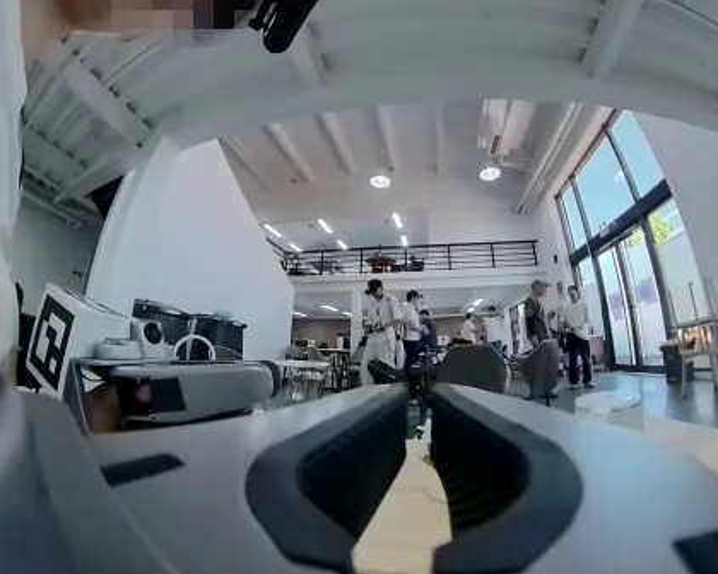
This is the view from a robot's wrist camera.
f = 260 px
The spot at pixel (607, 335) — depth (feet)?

11.3 ft

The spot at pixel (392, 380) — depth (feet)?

7.9 ft

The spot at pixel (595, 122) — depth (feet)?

9.2 ft

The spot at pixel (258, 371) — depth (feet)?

0.5 ft

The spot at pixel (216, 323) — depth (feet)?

9.8 ft

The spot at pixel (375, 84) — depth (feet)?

4.6 ft

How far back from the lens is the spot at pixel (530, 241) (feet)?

19.2 ft

